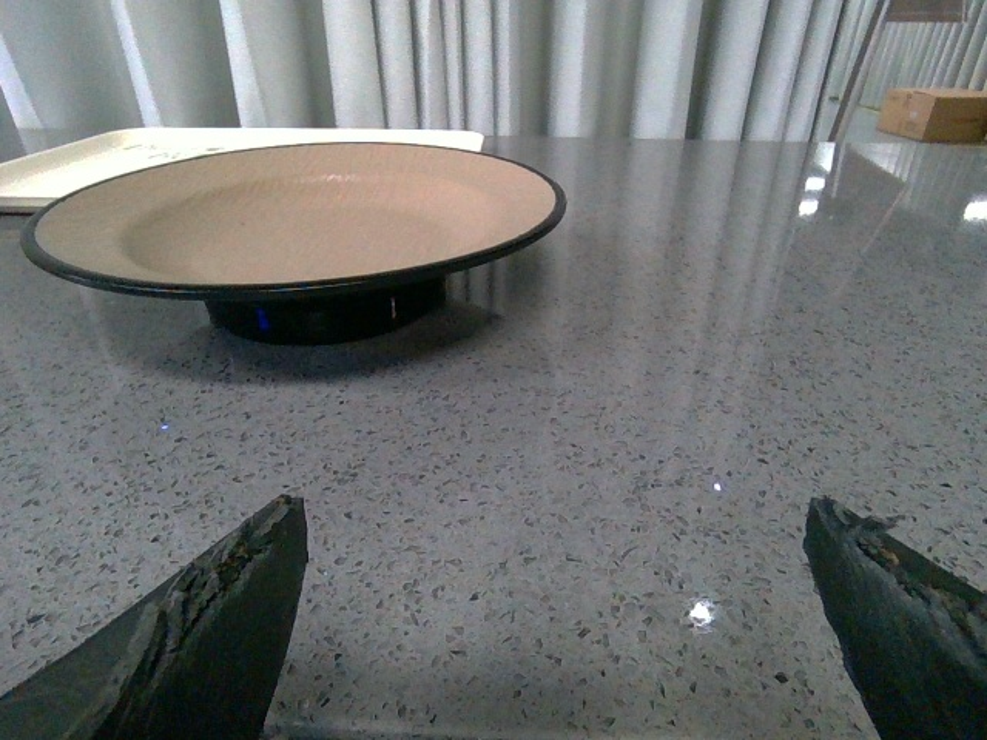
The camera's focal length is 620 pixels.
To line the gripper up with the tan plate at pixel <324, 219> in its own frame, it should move 103 millimeters left and 24 millimeters down.
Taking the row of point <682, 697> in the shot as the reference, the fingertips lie above it.
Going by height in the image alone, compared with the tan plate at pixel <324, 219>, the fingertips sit lower.
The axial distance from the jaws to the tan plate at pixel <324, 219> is 261 millimeters.
